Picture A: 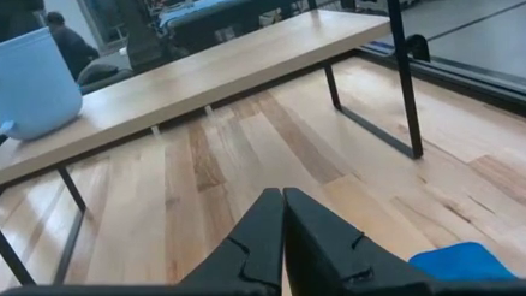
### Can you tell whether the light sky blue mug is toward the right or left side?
left

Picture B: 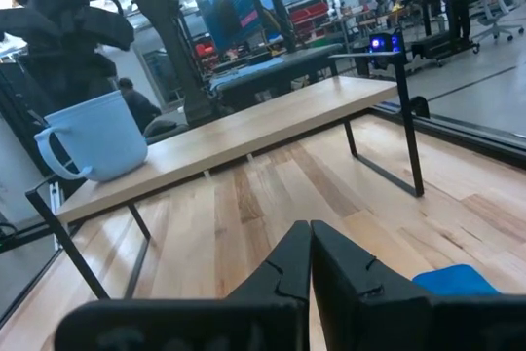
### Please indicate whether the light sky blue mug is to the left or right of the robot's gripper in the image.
left

